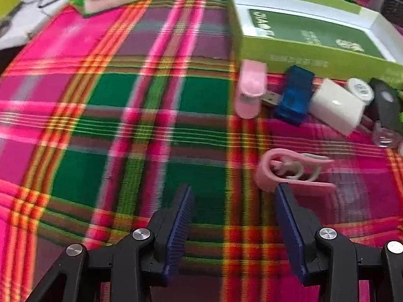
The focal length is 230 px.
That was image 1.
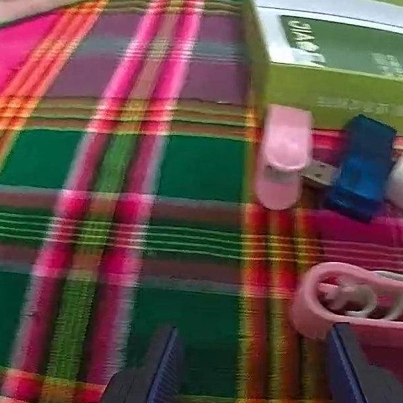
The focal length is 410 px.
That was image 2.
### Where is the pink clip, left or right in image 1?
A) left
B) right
B

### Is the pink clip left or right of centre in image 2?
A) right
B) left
A

